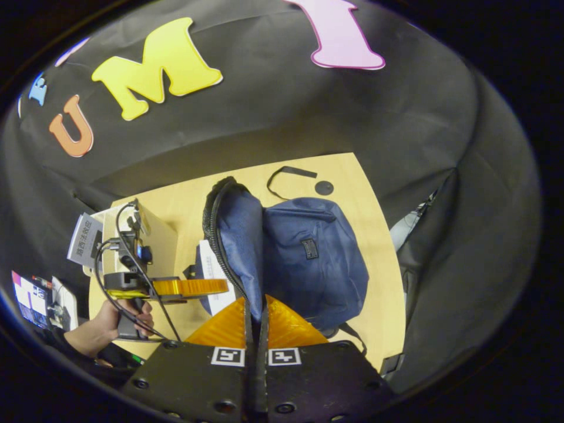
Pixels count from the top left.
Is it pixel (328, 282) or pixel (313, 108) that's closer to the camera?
pixel (328, 282)
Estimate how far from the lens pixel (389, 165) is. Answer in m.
0.592
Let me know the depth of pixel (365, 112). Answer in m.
0.429
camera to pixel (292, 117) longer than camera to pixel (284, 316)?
yes
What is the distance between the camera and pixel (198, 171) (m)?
0.624
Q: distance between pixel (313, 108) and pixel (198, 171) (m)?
0.455
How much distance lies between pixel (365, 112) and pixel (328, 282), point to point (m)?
0.504
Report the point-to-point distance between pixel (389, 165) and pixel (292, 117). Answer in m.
0.394
